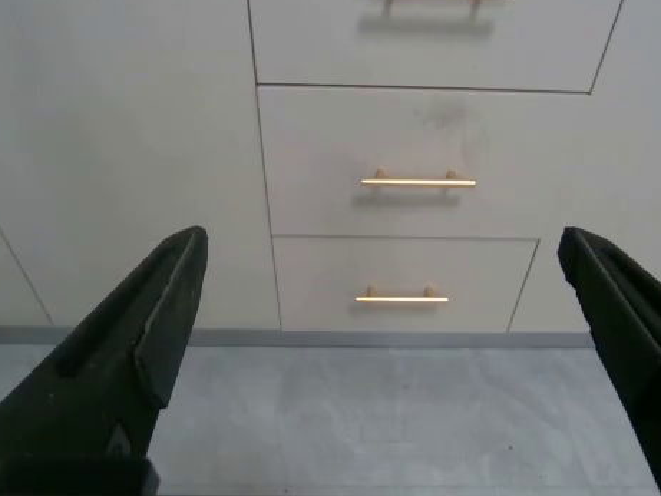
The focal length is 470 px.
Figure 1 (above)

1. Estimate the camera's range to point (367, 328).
89.8 cm
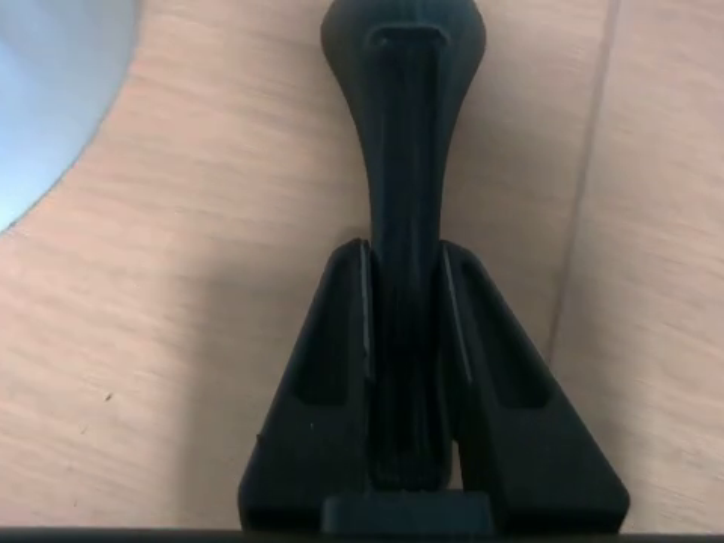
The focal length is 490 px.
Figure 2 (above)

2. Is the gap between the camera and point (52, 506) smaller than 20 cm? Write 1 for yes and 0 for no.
1
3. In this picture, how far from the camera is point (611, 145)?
15.1 cm
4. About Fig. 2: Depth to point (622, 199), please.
14.9 cm
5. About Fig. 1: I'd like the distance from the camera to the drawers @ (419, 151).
64.3 cm
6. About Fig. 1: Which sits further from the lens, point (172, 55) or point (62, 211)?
Point (62, 211)
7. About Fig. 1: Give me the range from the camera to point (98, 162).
66.9 cm
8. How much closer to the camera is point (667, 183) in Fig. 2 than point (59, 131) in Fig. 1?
49.0 cm
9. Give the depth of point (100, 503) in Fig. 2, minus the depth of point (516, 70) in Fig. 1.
-43.0 cm
